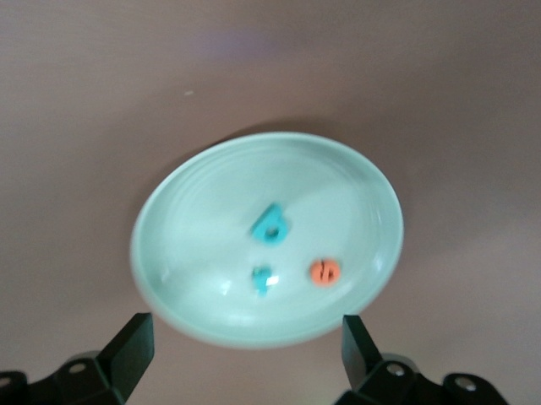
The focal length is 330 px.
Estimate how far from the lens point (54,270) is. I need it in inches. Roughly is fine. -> From the viewpoint of this photo, point (54,270) is 10 inches away.
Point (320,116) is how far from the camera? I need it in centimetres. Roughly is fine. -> Seen from the camera, point (320,116) lies at a depth of 22 centimetres.
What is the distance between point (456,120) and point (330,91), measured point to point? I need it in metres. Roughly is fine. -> The distance separating point (456,120) and point (330,91) is roughly 0.10 metres.
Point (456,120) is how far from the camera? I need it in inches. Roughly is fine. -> The estimated depth of point (456,120) from the camera is 9 inches.
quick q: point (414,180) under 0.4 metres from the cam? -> yep
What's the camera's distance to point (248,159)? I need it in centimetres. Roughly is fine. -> Point (248,159) has a depth from the camera of 22 centimetres.
